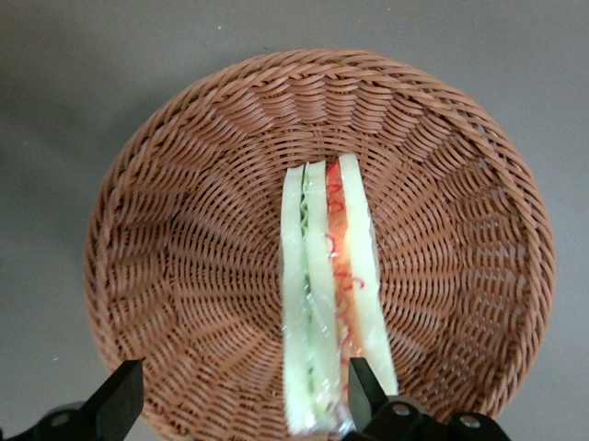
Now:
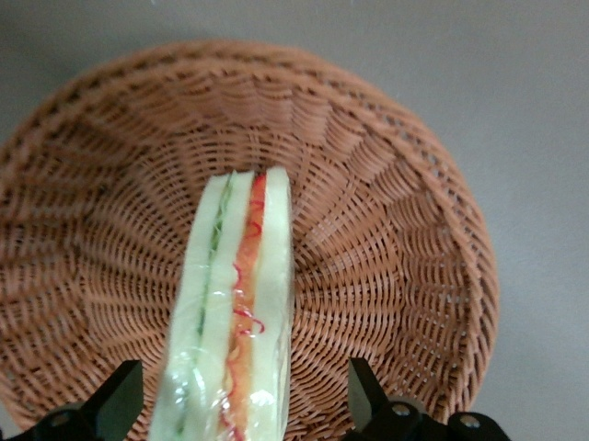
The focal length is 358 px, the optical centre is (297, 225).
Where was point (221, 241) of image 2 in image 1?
[309, 219]
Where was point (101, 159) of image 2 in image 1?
[189, 165]
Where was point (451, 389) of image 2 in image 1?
[520, 334]
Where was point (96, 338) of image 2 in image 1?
[185, 330]
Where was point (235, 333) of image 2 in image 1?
[339, 290]
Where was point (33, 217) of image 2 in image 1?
[136, 221]
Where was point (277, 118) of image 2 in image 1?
[340, 113]
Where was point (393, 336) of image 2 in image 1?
[454, 299]
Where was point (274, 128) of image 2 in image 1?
[335, 122]
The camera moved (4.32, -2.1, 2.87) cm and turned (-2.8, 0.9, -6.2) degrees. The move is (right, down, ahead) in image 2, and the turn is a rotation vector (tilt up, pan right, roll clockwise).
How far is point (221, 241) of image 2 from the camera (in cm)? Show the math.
Same point in image 1: (309, 219)
Lens distortion: small
Without the rotation = (309, 219) rotated by (2.8, -0.9, 6.2) degrees = (305, 203)
Disparity in x = 305 − 221 = 84 px
Pixels from centre = 305 − 297 = 8 px
Depth = (focal length × move right − pixels from centre × move ahead) ÷ disparity = (358 × 4.32 − 8 × 2.87) ÷ 84 = (1546.56 − 22.96) ÷ 84 = 1523.6 ÷ 84 = 18.1 cm
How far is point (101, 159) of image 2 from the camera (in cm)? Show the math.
Same point in image 1: (189, 165)
Lens distortion: small
Without the rotation = (189, 165) rotated by (2.8, -0.9, 6.2) degrees = (190, 135)
Disparity in x = 190 − 101 = 89 px
Pixels from centre = 190 − 297 = -107 px
Depth = (focal length × move right − pixels from centre × move ahead) ÷ disparity = (358 × 4.32 − (-107) × 2.87) ÷ 89 = (1546.56 − (-307.09)) ÷ 89 = 1853.65 ÷ 89 = 20.8 cm
